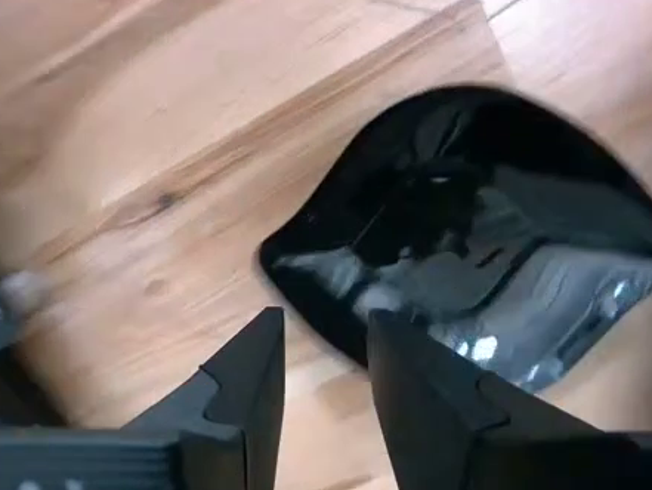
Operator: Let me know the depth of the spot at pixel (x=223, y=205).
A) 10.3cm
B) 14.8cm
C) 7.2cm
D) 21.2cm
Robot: B
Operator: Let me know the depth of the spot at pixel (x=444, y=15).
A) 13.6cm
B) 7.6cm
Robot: A
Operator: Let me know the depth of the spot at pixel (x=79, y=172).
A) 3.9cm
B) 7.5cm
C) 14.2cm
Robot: C
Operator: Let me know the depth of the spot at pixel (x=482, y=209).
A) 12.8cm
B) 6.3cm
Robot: A
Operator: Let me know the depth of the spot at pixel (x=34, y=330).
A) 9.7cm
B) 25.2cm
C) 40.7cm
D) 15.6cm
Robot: D
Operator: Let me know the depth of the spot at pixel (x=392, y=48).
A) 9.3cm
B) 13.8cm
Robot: B
